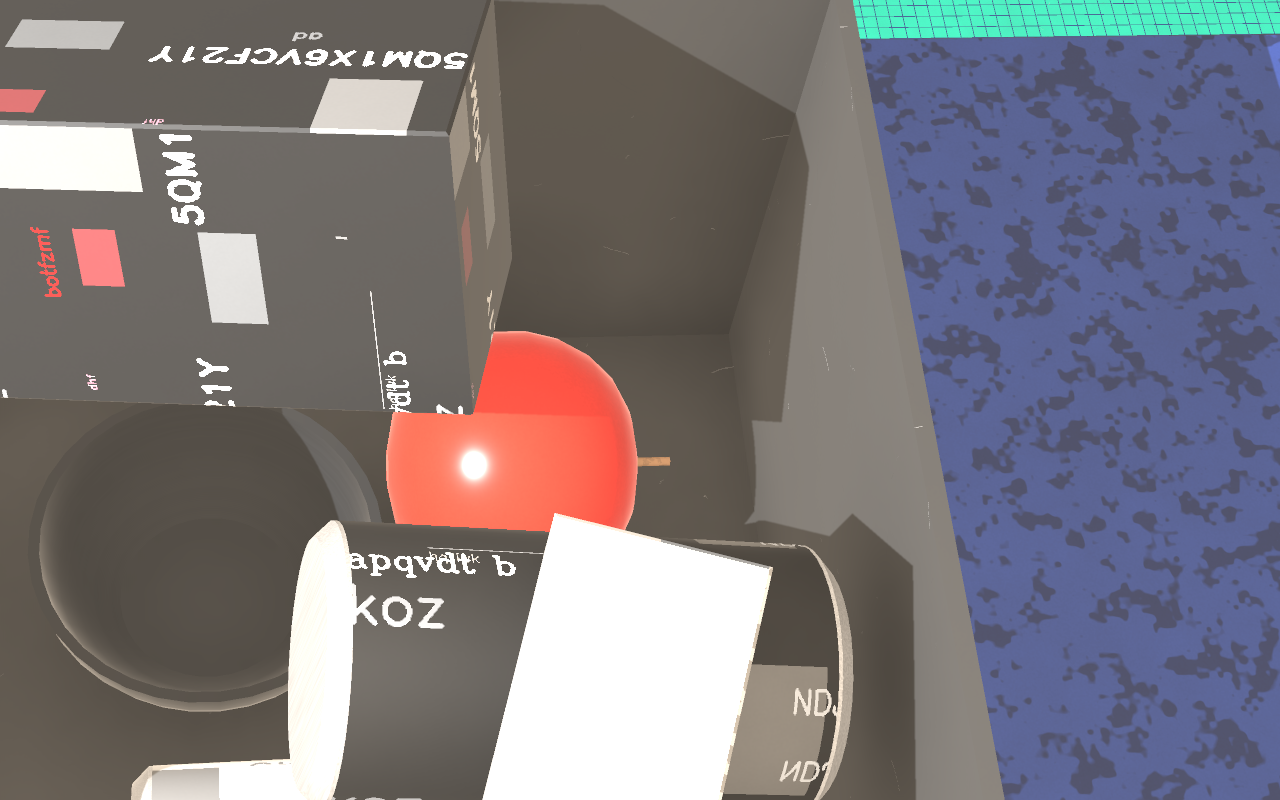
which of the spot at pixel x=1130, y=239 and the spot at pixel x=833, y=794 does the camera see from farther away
the spot at pixel x=1130, y=239
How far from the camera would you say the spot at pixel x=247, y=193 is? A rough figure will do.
~0.55 m
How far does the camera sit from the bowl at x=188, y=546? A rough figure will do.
~0.70 m
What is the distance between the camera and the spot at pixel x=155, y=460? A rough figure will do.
~0.70 m
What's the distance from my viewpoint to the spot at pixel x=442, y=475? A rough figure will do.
~0.66 m
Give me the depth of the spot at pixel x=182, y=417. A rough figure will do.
~0.69 m
